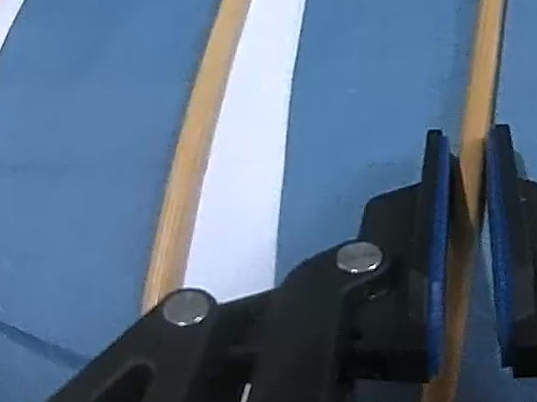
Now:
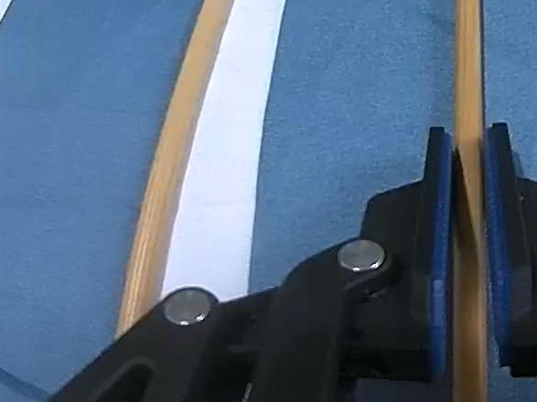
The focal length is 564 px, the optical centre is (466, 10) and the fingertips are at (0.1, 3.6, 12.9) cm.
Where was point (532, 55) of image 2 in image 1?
out of view
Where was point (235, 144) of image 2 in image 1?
[264, 105]
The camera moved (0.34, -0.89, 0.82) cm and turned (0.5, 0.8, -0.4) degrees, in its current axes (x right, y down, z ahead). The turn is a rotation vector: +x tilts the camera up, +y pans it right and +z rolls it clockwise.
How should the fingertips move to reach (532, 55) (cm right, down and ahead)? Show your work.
Match in image 1: out of view, so can't triangulate
Depth ≈ 15.0 cm
Right of the camera = (x − centre x) × depth ÷ focal length = (532 − 466) × 15.0 ÷ 564 = 1.8 cm
Down from the camera = (y − centre y) × depth ÷ focal length = (55 − 10) × 15.0 ÷ 564 = 1.2 cm
From the fingertips = (right, down, depth) − fingertips = (1.8, 1.2, 15.0) − (0.1, 3.6, 12.9) = (1.7, -2.4, 2.1) cm
Between the fingers? no
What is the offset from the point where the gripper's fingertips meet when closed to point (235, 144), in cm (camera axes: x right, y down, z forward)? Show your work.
Match in image 1: (264, 105)
Lens distortion: too large to triangulate
Depth ≈ 13.5 cm
Right of the camera ≈ -6.0 cm
Down from the camera ≈ 3.5 cm
From the fingertips = (right, down, depth) − fingertips = (-6.0, 3.5, 13.5) − (0.1, 3.6, 12.9) = (-6.1, -0.1, 0.6) cm
Between the fingers? no
